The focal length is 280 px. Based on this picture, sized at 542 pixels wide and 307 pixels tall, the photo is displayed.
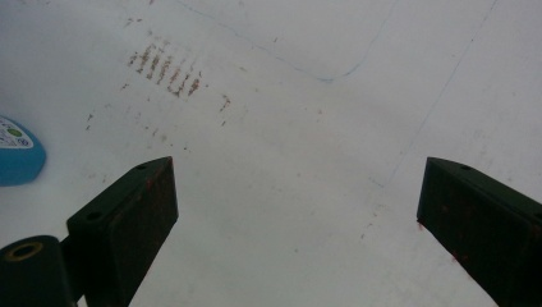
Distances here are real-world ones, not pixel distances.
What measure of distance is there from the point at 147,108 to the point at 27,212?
0.159 meters

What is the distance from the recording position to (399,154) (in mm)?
246

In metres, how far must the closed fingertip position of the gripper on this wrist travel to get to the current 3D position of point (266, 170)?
0.143

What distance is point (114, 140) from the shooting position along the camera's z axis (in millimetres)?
268

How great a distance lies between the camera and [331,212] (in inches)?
9.79

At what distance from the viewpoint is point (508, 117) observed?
24.0 cm

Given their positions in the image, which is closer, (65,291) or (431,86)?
(65,291)

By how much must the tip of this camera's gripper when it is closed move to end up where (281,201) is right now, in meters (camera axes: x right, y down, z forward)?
(0.002, 0.037, 0.140)

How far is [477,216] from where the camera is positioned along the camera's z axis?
0.070 metres

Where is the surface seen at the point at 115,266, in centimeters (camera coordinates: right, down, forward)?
(-3.5, 2.5, 6.2)

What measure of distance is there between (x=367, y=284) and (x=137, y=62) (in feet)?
0.977

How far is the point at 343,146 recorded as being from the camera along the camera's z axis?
25.0cm

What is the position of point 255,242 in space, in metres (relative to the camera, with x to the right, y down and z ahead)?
(-0.014, 0.081, 0.253)

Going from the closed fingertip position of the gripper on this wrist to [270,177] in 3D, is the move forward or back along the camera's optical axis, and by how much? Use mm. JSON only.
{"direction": "forward", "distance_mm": 142}

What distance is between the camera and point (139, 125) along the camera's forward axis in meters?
0.266

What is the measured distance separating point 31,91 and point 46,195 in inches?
4.15

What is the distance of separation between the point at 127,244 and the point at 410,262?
0.810ft

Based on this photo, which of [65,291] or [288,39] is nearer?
[65,291]

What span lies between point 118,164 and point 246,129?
12.8cm

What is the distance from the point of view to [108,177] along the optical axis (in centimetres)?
26.6

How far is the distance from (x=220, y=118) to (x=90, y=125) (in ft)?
0.428

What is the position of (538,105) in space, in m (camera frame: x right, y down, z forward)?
(0.232, -0.041, 0.239)

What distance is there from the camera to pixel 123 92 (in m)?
0.269

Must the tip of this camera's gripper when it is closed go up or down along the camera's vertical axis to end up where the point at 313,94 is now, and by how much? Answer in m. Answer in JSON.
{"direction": "up", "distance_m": 0.061}

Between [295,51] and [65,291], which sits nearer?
[65,291]
